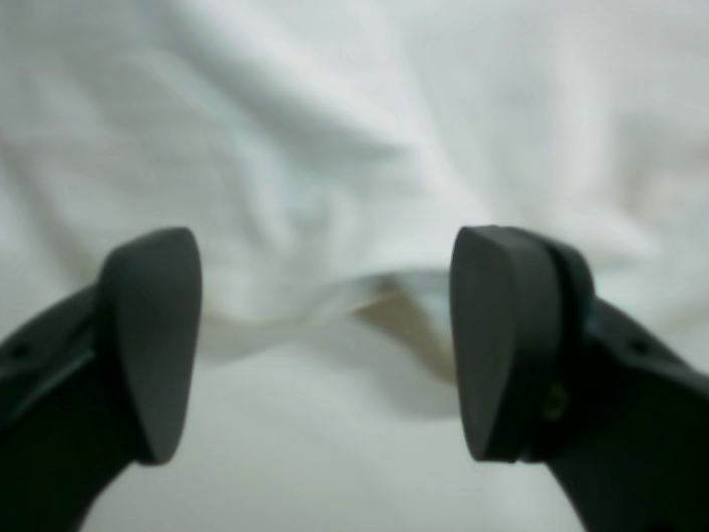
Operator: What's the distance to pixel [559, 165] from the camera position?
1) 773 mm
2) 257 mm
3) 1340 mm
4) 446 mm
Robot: 2
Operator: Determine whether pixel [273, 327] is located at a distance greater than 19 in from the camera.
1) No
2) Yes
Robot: 1
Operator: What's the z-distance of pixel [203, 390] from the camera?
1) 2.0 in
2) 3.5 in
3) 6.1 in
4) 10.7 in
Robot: 4
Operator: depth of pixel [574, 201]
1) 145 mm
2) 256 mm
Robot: 2
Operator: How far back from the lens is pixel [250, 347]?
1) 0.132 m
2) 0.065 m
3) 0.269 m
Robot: 3
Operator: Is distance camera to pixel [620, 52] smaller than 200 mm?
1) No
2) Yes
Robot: 1
